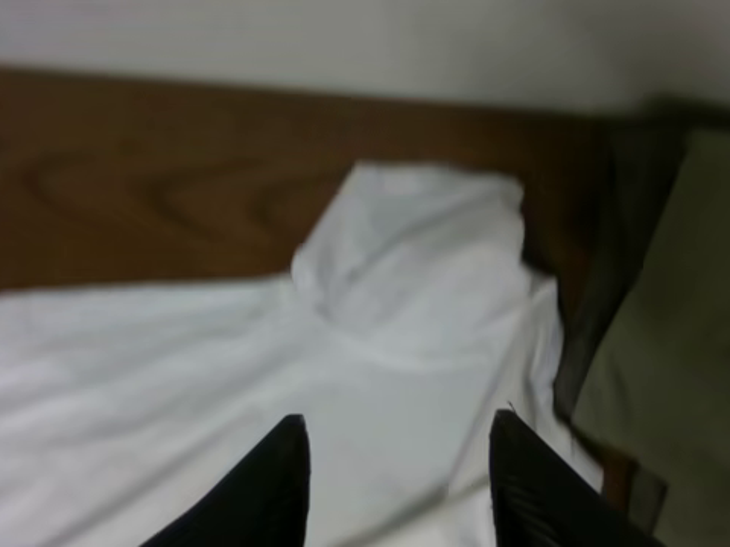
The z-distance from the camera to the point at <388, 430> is thirty-five centimetres.
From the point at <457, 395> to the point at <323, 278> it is thirteen centimetres.
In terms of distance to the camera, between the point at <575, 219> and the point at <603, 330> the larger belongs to the point at <575, 219>.
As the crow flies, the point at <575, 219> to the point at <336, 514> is twenty-seven centimetres.
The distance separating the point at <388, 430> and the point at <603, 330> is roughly sixteen centimetres.
